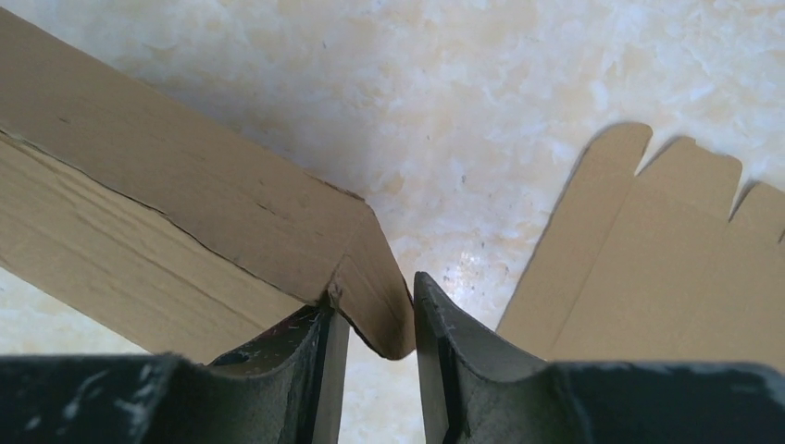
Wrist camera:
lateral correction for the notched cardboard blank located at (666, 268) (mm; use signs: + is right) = 238
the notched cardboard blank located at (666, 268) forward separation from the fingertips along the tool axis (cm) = 10.8
